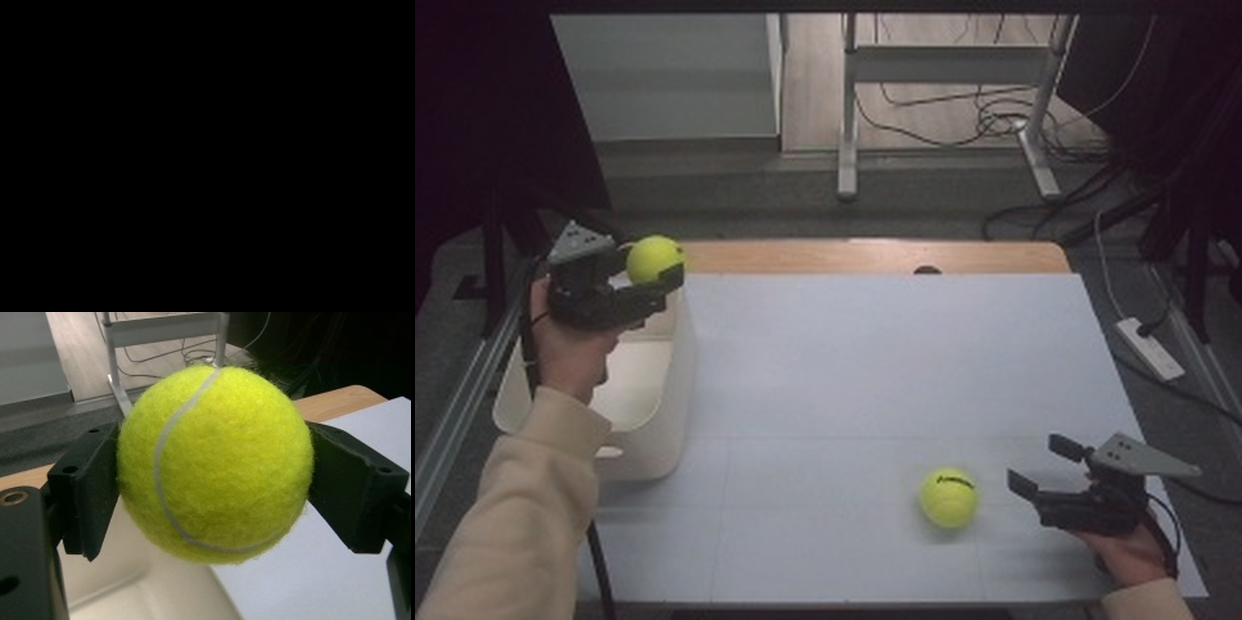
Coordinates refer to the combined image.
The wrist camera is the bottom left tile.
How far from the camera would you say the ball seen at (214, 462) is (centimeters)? 8.4 cm
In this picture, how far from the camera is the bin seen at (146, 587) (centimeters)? 28.0 cm
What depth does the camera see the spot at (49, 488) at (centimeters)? 7.5 cm
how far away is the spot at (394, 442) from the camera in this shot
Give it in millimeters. 504 mm
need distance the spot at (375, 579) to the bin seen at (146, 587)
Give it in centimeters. 24.9 cm
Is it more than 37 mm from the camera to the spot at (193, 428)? yes
